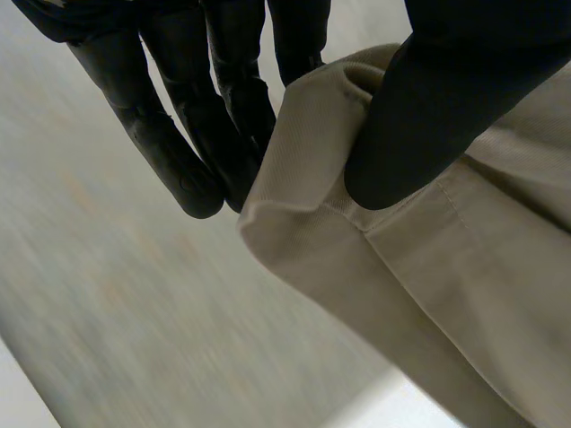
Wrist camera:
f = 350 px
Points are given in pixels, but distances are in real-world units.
Please compute the straight-line distance between the spot at (174, 204) and the spot at (13, 225). No need to be exact.
I'd say 27 centimeters.

Straight-line distance, the spot at (72, 174) to the spot at (84, 274)? No need to be exact.
I'd say 18 centimeters.

Relative to the spot at (30, 196), how far back does the spot at (364, 39) sit? No need to be exact.
The spot at (364, 39) sits 10 centimeters further back.

How far does the spot at (30, 196) sit from the spot at (134, 180)? No need to be exact.
Best guess: 17 centimeters.

